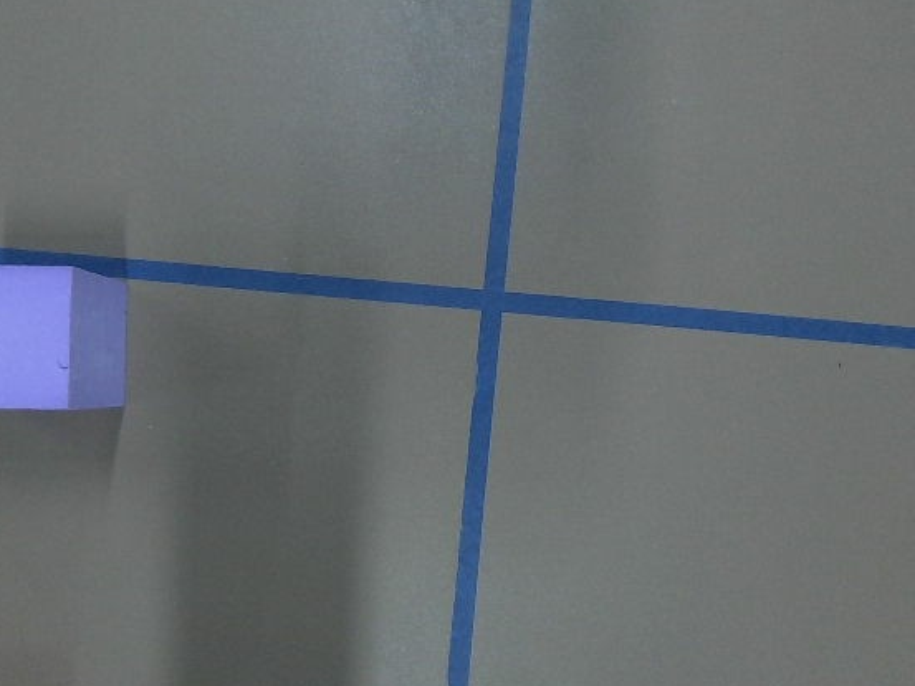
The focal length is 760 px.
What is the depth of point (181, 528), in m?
0.37
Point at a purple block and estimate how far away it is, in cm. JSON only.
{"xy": [23, 334], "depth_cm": 32.0}
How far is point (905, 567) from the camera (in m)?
0.36
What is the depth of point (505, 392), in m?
0.37
